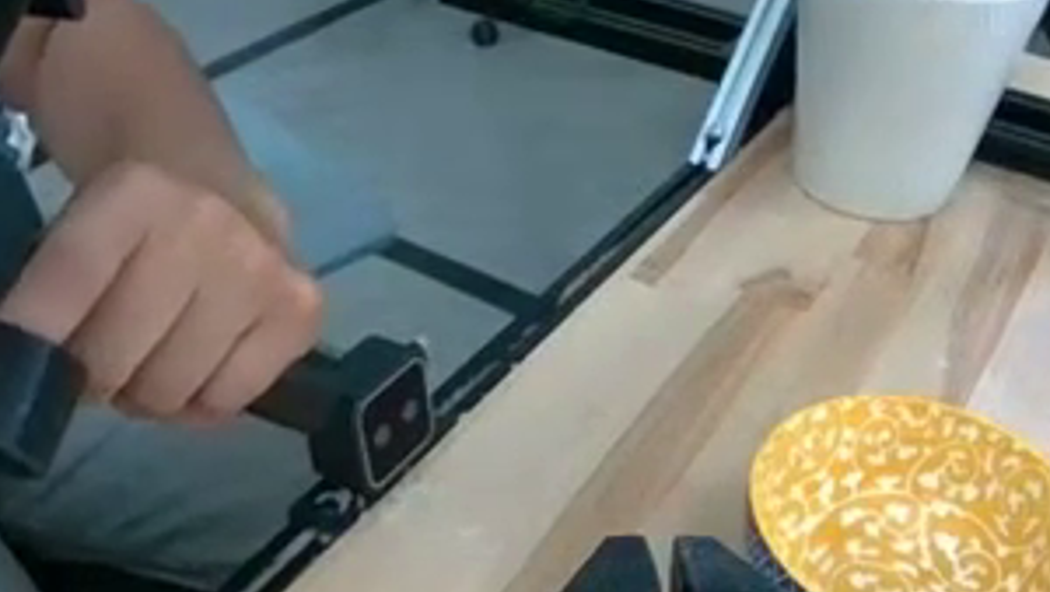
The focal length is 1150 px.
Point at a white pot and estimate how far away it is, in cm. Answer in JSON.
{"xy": [915, 64], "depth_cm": 57.5}
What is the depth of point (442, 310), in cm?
190.7
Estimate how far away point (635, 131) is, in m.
2.428
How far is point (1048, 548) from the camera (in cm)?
40.8
